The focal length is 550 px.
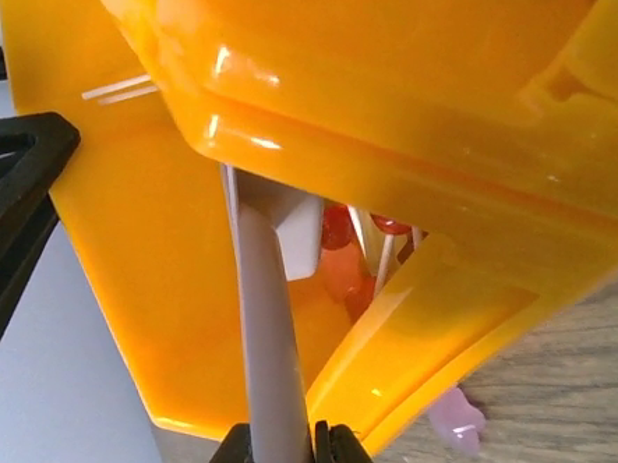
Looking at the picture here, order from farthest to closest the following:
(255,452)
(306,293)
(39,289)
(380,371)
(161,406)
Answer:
(39,289) > (306,293) > (161,406) > (380,371) > (255,452)

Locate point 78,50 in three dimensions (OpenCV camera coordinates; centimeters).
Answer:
(-8.2, -6.5, 19.3)

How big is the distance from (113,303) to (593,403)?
0.136m

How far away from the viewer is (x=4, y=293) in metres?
0.179

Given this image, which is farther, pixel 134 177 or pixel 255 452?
pixel 134 177

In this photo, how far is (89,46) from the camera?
0.194 metres

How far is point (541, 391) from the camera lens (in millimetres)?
137

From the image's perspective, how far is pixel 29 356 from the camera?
0.583 m

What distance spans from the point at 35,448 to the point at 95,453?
0.210ft

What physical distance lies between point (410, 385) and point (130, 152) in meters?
0.140

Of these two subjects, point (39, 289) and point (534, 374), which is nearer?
point (534, 374)

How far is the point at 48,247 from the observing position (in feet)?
2.041

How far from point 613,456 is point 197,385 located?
0.111 metres

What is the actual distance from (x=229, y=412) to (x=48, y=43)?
0.452 feet

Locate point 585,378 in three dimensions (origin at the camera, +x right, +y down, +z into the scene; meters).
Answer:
(0.064, 0.034, 0.127)

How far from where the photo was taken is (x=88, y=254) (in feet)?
0.579

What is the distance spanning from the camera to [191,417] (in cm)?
15.6

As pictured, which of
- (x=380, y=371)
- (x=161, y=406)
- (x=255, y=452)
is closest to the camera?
(x=255, y=452)

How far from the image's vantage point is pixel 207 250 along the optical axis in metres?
0.190

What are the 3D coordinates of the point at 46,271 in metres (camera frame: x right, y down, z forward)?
(-0.305, 0.046, 0.615)

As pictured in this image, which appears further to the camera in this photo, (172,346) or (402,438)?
(402,438)

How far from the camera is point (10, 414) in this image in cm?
56.0

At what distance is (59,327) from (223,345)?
0.511 metres
